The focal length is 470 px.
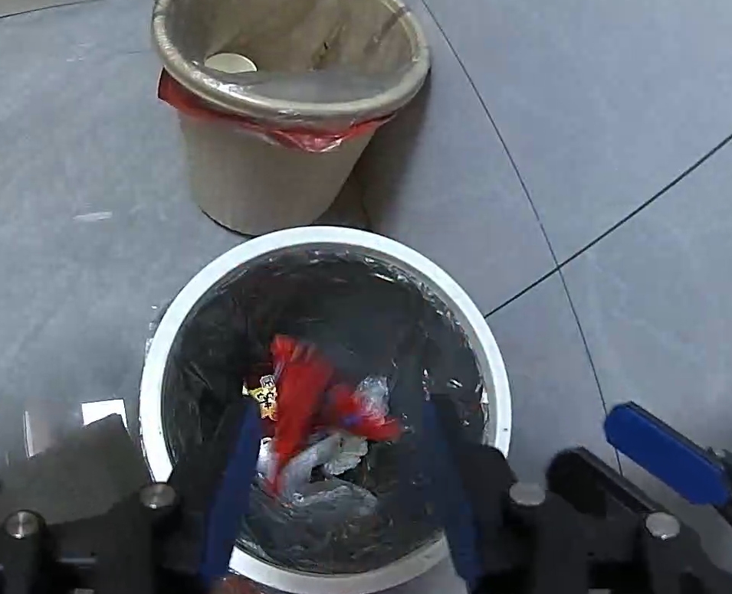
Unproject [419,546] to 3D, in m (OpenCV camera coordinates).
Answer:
(0.036, 0.160, 0.271)

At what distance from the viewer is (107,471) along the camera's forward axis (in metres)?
0.43

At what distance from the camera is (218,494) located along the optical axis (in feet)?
0.26

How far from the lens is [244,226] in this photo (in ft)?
1.86

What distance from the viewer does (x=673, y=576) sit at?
0.178 ft

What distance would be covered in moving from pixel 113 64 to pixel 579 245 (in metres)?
0.73

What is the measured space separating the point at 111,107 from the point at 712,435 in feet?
2.61

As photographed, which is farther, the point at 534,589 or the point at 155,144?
the point at 155,144

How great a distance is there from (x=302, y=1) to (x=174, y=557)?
57.0cm

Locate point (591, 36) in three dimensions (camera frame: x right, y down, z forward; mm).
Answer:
(155, -174, 256)

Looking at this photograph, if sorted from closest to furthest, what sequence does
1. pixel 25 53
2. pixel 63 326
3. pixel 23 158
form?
pixel 63 326
pixel 23 158
pixel 25 53

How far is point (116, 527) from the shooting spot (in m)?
0.06

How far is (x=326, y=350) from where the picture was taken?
0.44 metres

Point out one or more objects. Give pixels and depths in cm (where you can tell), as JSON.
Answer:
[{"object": "red wrapper", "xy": [300, 392]}, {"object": "clear liner", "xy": [317, 81]}, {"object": "black liner", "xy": [400, 329], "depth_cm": 38.3}]

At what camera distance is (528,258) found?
365 millimetres

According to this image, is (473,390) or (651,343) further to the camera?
(473,390)

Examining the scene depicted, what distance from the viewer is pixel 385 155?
57.5 cm

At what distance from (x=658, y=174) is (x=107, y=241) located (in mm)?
580
